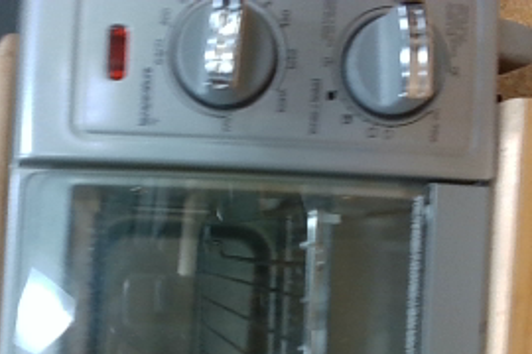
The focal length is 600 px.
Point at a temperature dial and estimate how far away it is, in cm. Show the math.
Position in the image: (223, 50)
Opposite edges: (172, 55), (276, 55)
Span in pixels = 276 - 172 = 104 px
Real span ≈ 3.7 cm
Distance = focal length × real span / span in pixels = 600 × 3.7 / 104 = 21.3 cm
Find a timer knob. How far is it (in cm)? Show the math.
Position in the image: (391, 54)
Opposite edges: (345, 67), (435, 56)
Span in pixels = √((435 - 345)² + (67 - 56)²) = 91 px
Real span ≈ 3.1 cm
Distance = focal length × real span / span in pixels = 600 × 3.1 / 91 = 20.4 cm
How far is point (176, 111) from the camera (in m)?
0.215
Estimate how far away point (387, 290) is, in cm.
23.1
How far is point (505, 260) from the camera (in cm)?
22.5
